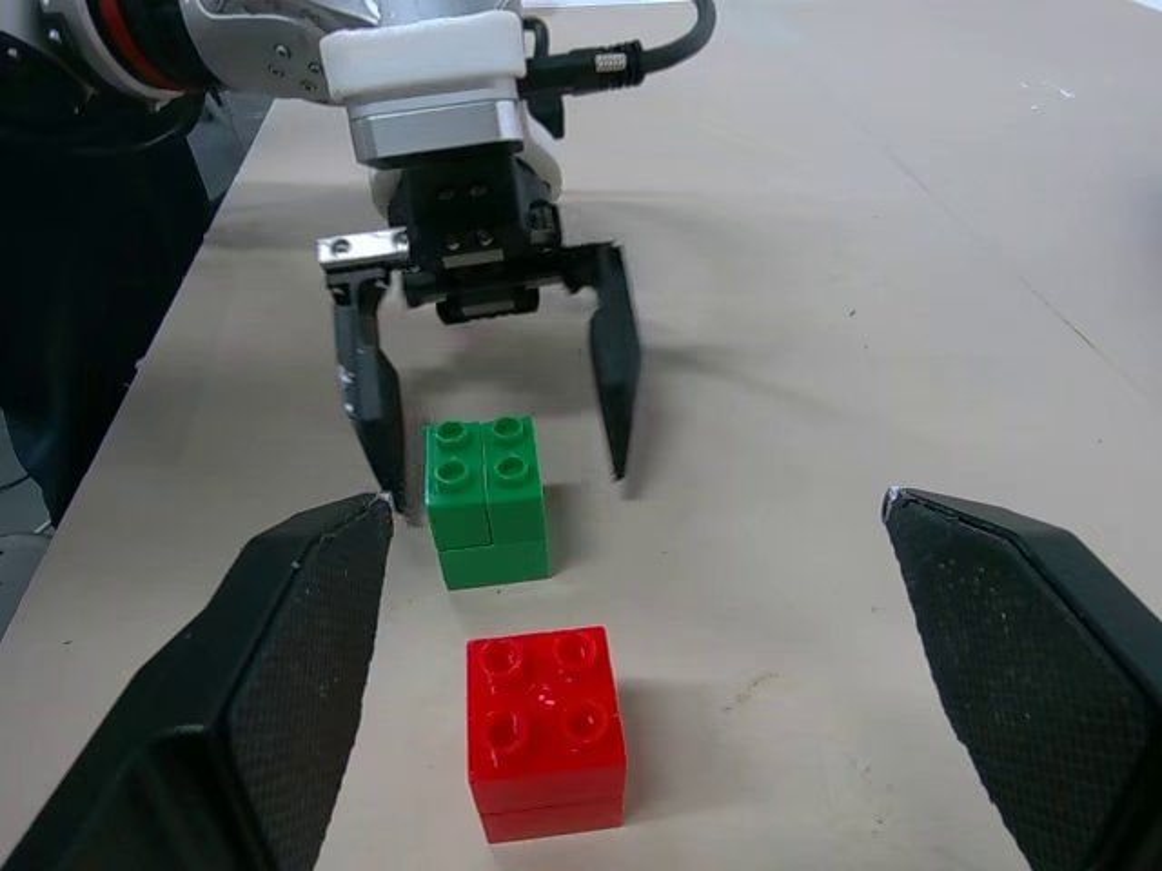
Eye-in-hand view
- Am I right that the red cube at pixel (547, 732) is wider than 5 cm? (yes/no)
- no
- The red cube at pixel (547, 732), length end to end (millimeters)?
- 44 mm
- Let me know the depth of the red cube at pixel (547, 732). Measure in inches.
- 5.4 in
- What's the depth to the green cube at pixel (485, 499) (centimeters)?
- 18.3 cm
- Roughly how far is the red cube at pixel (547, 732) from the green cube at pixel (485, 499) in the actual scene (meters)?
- 0.063 m
